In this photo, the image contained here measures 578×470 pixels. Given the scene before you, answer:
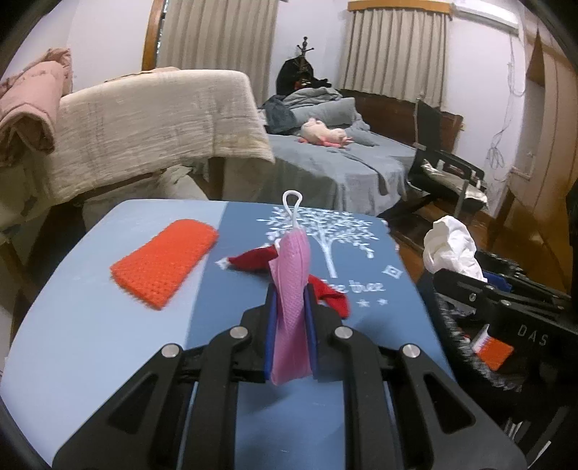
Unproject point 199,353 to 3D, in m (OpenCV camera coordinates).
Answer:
(-0.033, 0.043, 0.069)

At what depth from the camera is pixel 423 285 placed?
29.1cm

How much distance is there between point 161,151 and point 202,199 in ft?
3.55

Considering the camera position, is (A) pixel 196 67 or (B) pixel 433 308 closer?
(B) pixel 433 308

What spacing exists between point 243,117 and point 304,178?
0.42 meters

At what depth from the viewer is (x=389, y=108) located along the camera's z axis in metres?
2.27

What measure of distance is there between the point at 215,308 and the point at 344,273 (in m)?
0.17

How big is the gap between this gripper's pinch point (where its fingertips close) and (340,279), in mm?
170

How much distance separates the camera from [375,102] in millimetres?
2384

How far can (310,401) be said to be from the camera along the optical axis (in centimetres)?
15.3

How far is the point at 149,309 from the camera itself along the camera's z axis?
0.673 feet

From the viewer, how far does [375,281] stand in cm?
28.7

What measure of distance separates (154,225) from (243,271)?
7.83 inches

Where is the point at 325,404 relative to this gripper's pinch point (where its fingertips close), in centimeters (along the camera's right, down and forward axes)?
(3.1, 11.0, 2.0)

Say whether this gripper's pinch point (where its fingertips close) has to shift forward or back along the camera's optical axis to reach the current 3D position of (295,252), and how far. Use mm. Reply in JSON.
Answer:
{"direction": "back", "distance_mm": 19}

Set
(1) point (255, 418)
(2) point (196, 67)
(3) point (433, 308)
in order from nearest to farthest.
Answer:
(1) point (255, 418)
(3) point (433, 308)
(2) point (196, 67)

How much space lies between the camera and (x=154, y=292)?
207 mm

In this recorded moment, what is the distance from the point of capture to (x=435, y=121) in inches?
46.39

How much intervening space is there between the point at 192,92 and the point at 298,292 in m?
0.60

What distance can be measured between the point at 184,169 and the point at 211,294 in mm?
2109

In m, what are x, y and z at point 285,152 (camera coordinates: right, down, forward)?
(-0.026, -0.420, 1.046)

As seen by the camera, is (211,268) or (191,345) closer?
(191,345)

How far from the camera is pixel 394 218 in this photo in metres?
1.49

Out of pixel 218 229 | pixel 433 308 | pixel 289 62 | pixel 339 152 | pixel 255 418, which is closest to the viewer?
pixel 255 418

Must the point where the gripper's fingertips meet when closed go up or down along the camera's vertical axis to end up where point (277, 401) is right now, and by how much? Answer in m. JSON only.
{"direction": "down", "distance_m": 0.104}

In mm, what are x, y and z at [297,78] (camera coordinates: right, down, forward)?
(96, -2152, 2468)
